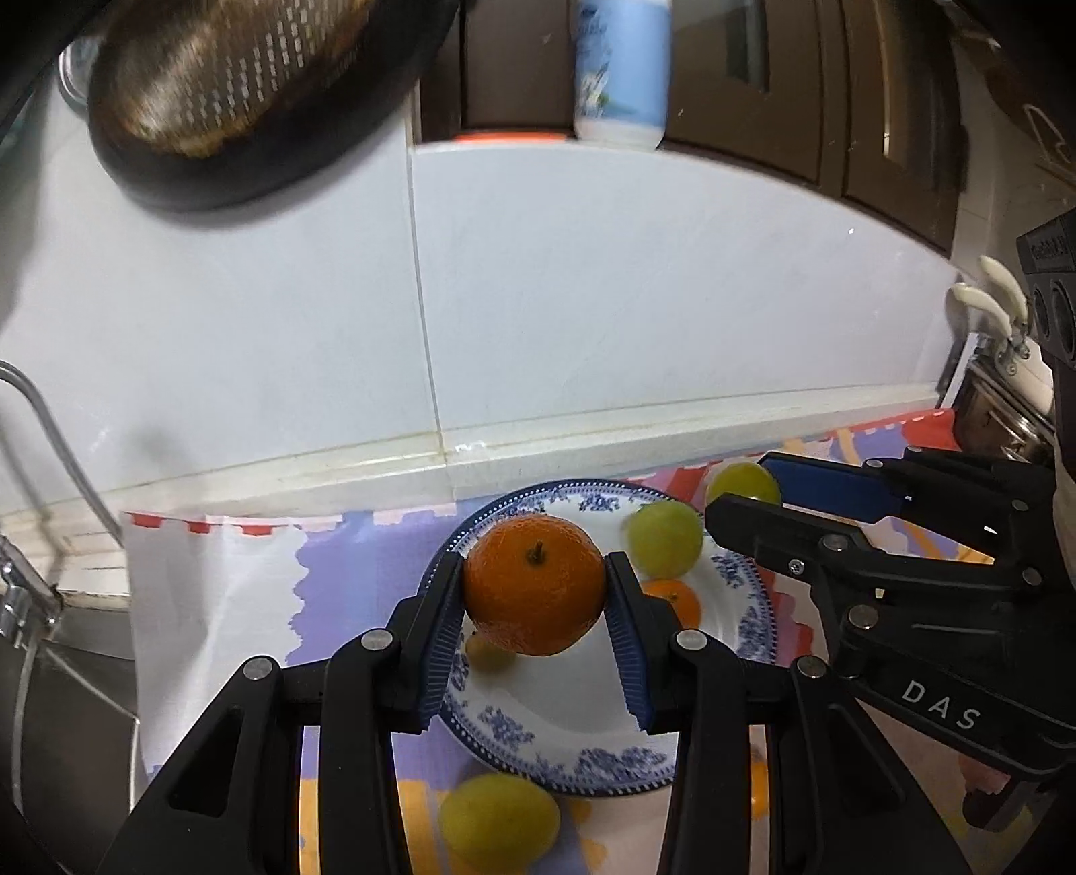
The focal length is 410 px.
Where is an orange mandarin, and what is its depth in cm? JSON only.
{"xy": [535, 606], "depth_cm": 9.0}
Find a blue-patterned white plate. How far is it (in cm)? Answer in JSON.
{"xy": [592, 761], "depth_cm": 15.9}
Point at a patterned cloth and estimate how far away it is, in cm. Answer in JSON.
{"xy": [216, 606], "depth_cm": 21.9}
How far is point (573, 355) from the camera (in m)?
0.266
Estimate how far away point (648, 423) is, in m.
0.314
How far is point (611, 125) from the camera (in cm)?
18.4
